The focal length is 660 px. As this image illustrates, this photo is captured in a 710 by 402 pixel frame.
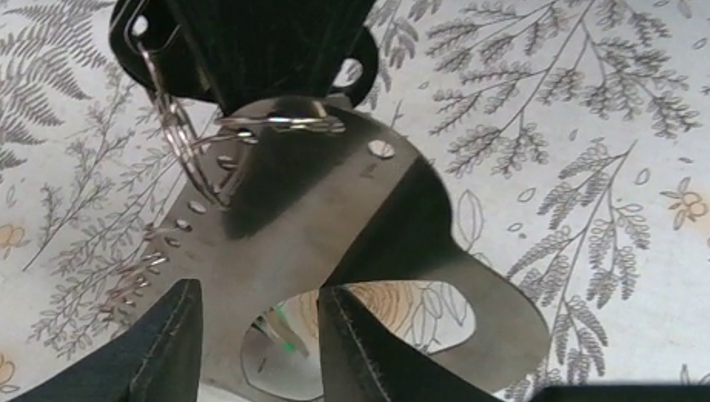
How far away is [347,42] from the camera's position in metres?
0.108

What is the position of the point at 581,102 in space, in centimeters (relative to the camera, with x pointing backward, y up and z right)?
(-25.2, 3.6, 8.1)

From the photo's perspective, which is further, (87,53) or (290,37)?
(87,53)

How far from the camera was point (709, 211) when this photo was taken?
22.1cm

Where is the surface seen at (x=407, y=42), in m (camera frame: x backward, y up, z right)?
(-0.285, 0.067, 0.021)

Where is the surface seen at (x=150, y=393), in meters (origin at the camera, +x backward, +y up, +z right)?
(-0.081, -0.024, -0.026)

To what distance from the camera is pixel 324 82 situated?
0.367 ft

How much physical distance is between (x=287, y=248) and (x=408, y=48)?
173 millimetres

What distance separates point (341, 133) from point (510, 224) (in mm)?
132

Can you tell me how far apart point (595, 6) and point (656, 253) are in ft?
0.355

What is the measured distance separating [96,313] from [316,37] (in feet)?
0.604

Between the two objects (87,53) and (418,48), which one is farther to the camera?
(87,53)

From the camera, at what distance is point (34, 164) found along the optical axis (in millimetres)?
297

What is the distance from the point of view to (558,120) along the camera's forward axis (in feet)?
0.819

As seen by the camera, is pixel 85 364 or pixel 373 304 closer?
pixel 85 364

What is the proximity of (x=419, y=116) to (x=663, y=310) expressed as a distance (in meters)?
0.108

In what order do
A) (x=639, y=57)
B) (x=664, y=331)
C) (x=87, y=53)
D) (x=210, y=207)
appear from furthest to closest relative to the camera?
(x=87, y=53), (x=639, y=57), (x=664, y=331), (x=210, y=207)

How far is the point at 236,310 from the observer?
147 mm

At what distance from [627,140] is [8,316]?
245mm

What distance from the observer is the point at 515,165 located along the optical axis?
0.244m

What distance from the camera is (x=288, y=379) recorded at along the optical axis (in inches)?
7.89

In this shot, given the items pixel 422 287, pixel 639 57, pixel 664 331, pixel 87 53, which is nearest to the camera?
pixel 664 331

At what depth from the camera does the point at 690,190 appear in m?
0.226
